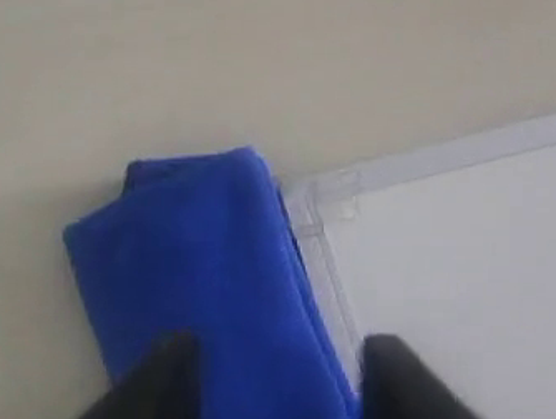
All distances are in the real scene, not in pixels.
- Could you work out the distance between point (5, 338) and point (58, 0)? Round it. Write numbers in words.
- seventeen centimetres
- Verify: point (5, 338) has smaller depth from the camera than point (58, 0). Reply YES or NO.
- YES
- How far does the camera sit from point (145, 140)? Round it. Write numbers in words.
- thirty-eight centimetres
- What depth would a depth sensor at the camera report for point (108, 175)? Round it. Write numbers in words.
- thirty-seven centimetres
